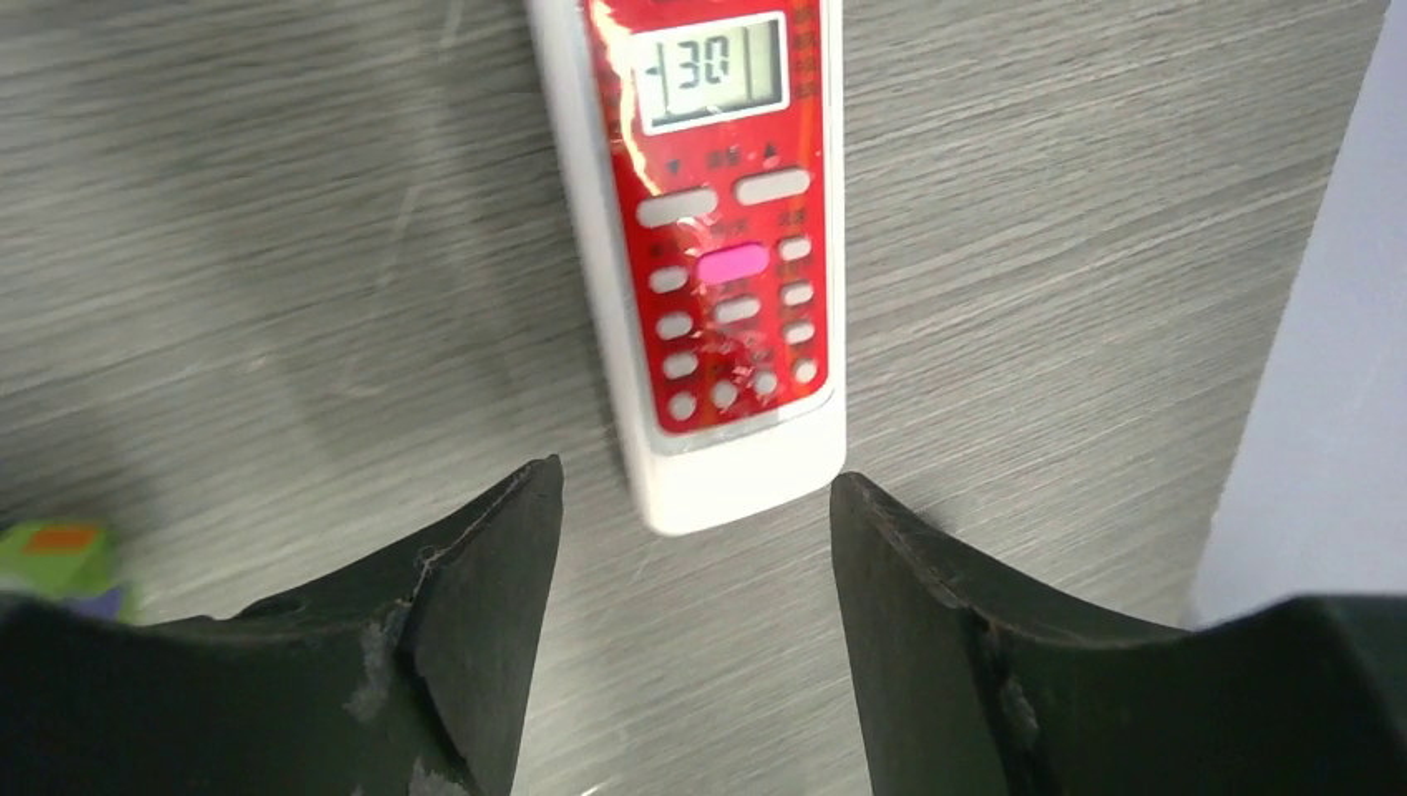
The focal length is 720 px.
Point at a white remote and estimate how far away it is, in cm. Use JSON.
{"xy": [691, 87], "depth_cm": 12.5}
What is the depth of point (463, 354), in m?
0.152
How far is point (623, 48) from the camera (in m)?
0.119
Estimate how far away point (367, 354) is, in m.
0.144
